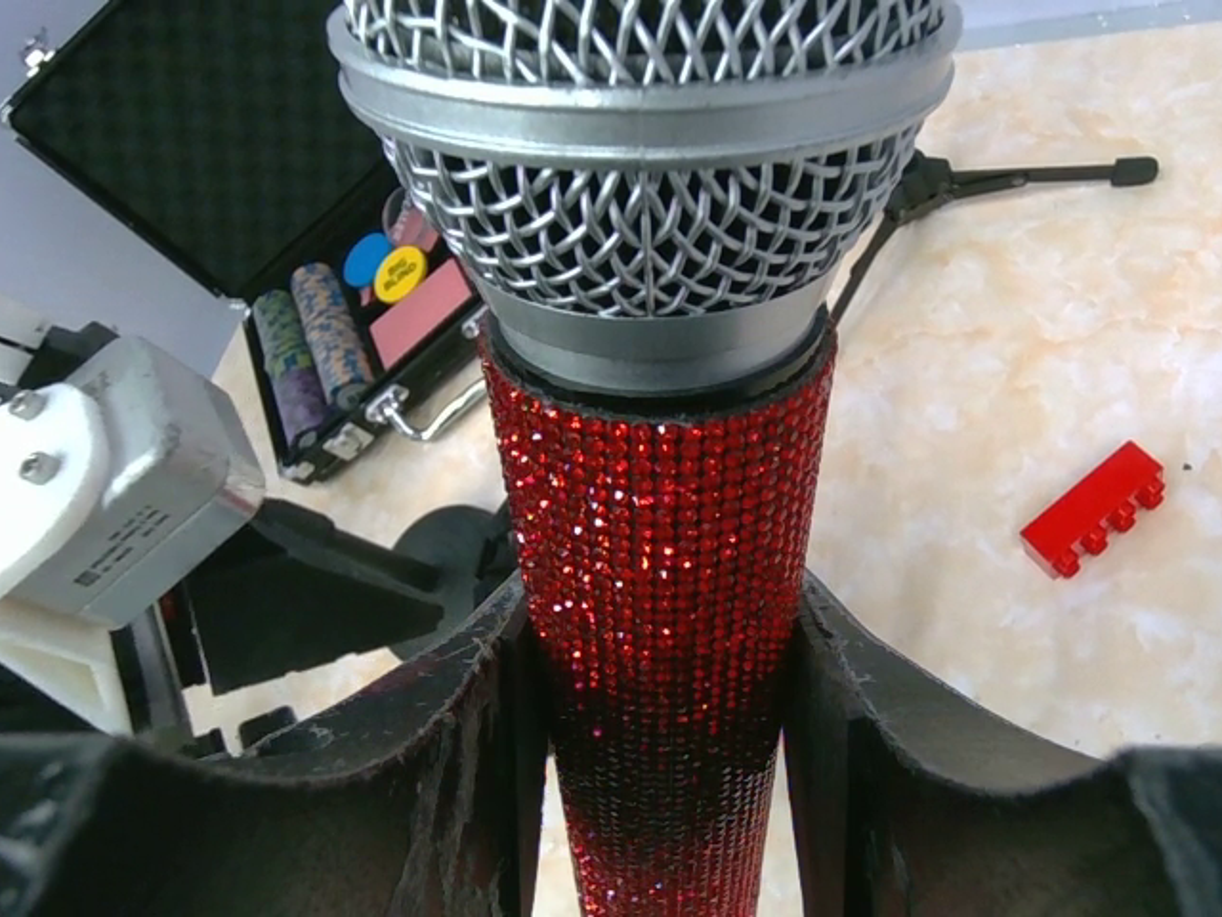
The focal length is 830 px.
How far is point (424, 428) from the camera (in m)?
0.617
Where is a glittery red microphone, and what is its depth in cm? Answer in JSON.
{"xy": [650, 151], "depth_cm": 5.7}
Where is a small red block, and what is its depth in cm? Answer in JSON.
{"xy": [1095, 511], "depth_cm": 36.0}
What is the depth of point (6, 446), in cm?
14.5
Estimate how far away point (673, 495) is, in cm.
8.0
